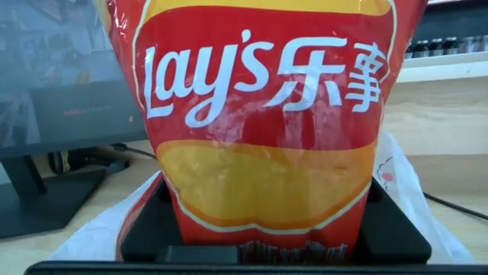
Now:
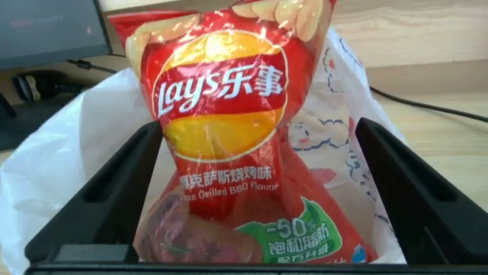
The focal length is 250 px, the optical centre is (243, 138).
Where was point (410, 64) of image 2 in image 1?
[438, 154]
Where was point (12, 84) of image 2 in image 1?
[47, 157]
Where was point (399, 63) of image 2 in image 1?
[426, 153]
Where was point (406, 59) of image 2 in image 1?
[433, 149]
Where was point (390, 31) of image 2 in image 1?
[415, 124]
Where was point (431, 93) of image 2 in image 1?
[471, 193]
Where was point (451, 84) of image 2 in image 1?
out of view
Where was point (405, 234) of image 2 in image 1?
on the gripper
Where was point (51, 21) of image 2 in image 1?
[99, 110]
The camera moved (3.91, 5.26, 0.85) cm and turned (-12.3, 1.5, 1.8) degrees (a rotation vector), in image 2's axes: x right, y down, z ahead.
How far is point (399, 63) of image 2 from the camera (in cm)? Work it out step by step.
Same point in image 1: (426, 153)
Lens distortion: small
Without the rotation = (426, 153) rotated by (12.3, -1.5, -1.8) degrees = (418, 94)
Disparity in y = 94 - 63 = 31 px
Pixels from centre = 94 - 138 = -44 px
Depth = (focal length × move down - pixels from centre × move ahead) / disparity = (250 × 5.26 - (-44) × 0.85) / 31 = (1315 - (-37.4)) / 31 = 1352.4 / 31 = 43.6 cm
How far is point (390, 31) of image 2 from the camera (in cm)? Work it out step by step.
Same point in image 1: (415, 124)
Lens distortion: small
Without the rotation = (415, 124) rotated by (12.3, -1.5, -1.8) degrees = (410, 64)
Disparity in y = 64 - 31 = 33 px
Pixels from centre = 64 - 138 = -74 px
Depth = (focal length × move down - pixels from centre × move ahead) / disparity = (250 × 5.26 - (-74) × 0.85) / 33 = (1315 - (-62.9)) / 33 = 1377.9 / 33 = 41.8 cm
